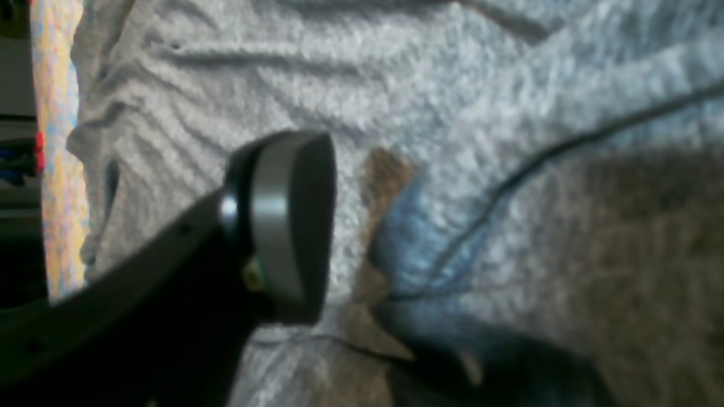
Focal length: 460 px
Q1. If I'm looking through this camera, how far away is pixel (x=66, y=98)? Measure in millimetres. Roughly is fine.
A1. 664 millimeters.

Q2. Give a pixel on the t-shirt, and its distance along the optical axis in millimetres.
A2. (x=468, y=237), 103 millimeters

